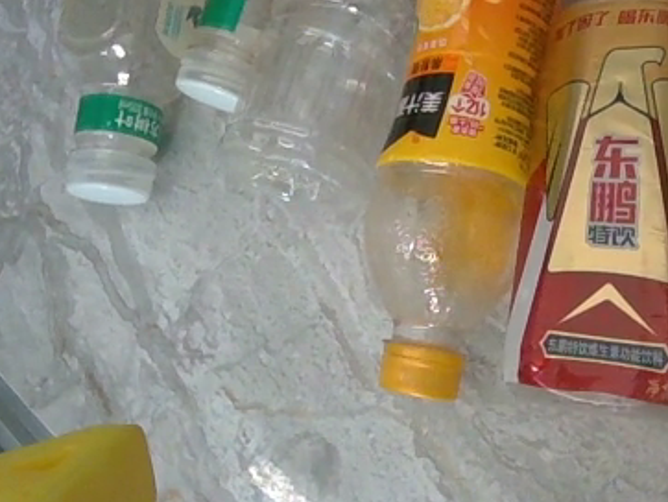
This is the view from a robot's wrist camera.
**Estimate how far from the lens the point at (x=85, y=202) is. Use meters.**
0.411

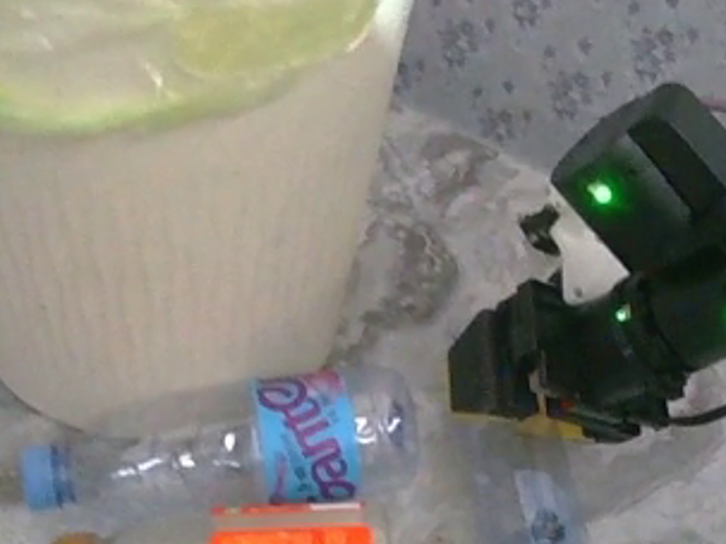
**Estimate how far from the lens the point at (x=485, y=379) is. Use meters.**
0.489

